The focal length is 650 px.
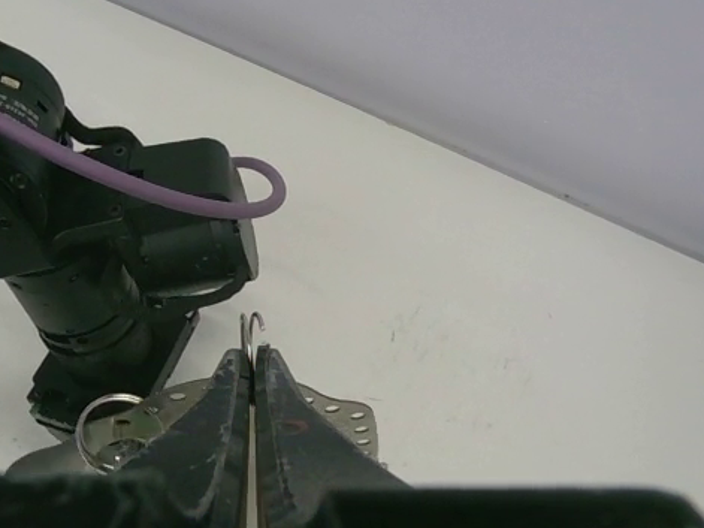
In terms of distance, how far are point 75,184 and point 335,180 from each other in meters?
0.430

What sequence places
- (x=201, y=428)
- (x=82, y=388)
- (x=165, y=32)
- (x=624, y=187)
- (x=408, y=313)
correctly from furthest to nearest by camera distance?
(x=165, y=32) → (x=624, y=187) → (x=408, y=313) → (x=82, y=388) → (x=201, y=428)

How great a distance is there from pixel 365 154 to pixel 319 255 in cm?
16.8

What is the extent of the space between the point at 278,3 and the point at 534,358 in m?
0.477

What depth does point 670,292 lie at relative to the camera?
71.1 cm

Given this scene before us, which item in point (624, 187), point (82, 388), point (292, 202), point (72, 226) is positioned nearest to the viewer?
point (72, 226)

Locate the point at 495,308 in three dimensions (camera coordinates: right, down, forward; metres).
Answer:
(0.131, 0.042, 0.628)

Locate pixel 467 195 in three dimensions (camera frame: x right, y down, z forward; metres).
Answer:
(0.121, -0.074, 0.728)

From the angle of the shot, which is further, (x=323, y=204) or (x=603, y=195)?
(x=603, y=195)

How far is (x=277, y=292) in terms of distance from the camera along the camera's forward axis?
0.571 metres

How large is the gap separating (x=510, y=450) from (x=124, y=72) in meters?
0.566

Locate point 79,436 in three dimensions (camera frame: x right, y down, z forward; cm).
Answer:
(-15.5, 9.8, 34.6)

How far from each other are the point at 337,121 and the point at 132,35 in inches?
10.95

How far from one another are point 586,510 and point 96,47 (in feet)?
2.673

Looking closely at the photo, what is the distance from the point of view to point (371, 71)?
0.755m

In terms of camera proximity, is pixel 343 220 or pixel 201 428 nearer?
pixel 201 428

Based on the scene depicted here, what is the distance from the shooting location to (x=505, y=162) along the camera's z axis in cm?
76.8

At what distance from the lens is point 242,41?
0.789 metres

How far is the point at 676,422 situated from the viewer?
1.958ft

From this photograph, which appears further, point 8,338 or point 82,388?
point 8,338

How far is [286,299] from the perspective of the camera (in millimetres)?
567

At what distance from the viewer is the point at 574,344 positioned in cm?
62.6

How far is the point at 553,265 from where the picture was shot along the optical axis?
2.267 ft
